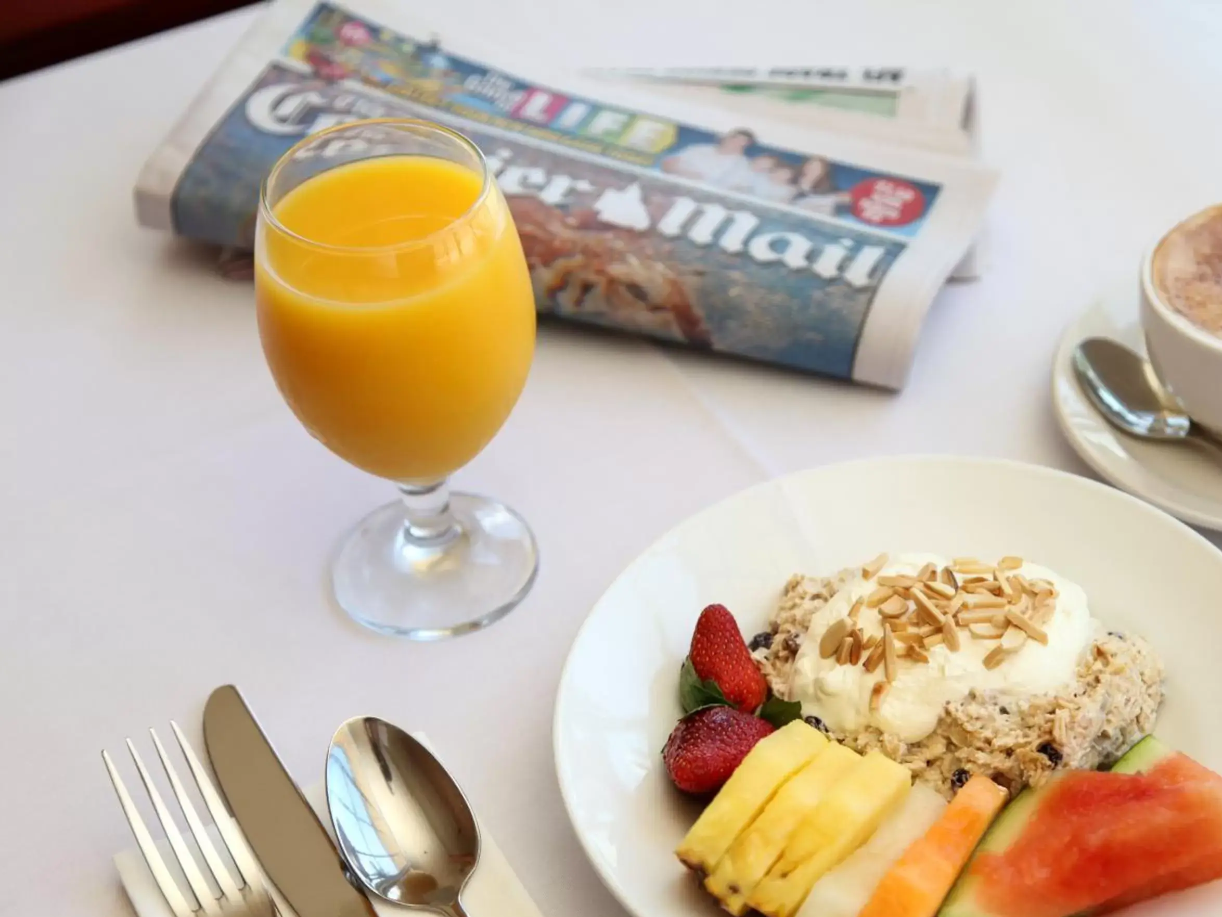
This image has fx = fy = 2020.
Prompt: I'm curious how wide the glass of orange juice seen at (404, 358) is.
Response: Close to 3 in.

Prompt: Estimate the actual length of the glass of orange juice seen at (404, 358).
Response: I make the glass of orange juice seen at (404, 358) about 6 in.

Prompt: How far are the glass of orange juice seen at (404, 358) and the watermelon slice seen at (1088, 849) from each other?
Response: It's about 10 in.

